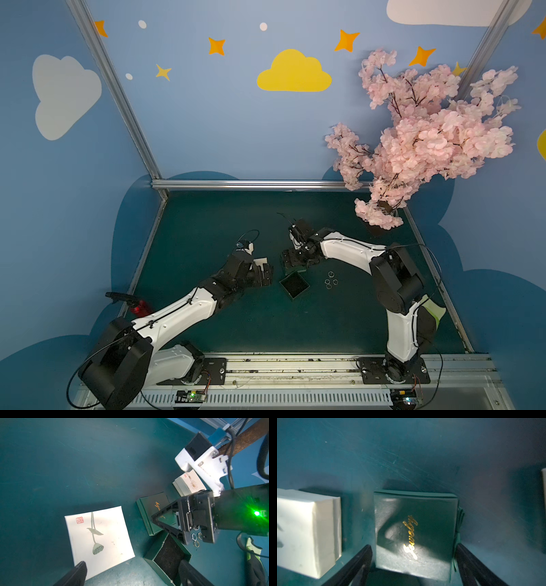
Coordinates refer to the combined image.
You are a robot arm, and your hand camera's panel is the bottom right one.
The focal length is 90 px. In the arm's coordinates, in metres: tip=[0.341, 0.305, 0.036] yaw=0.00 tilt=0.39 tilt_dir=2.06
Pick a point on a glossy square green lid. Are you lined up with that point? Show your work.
Glossy square green lid: pixel (415, 519)
Spot straight below the gripper: (415, 554)
Error right in the image ≈ -0.001 m
Error up in the image ≈ 0.035 m
Image right, in the arm's axes = (cos(yaw), sin(yaw)) = (cos(0.00), sin(0.00)) = (1.000, 0.000)
Image up, in the arm's axes = (-sin(yaw), cos(yaw)) = (0.000, 1.000)
Move = error right · image right + error up · image up = -0.001 · (1.000, 0.000) + 0.035 · (0.000, 1.000) = (-0.001, 0.035) m
Target = tip + move = (0.341, 0.305) + (-0.001, 0.035) = (0.340, 0.340) m
Distance to move = √((-0.001)² + 0.035²) = 0.035 m
Lined up (within 0.02 m)? 0.035 ≥ 0.02, so no
